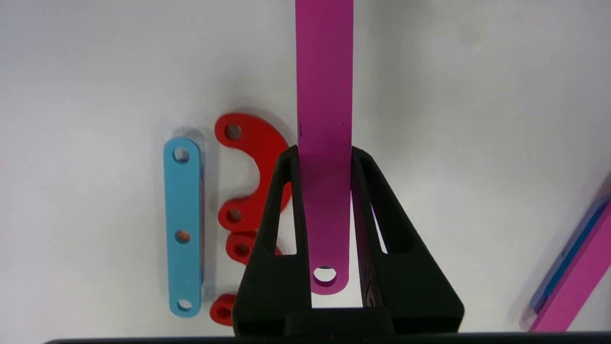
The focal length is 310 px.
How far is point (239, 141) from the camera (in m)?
0.17
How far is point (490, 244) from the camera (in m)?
0.20
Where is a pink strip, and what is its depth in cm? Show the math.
Pixel: (324, 143)
Edges: (298, 147), (351, 147)
Size in the image = 351 − 298 = 53 px
Physical size ≈ 2.0 cm
Distance from the camera = focal length × physical size ÷ size in the image = 310 × 2.0 ÷ 53 = 11.7 cm
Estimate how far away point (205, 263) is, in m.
0.20
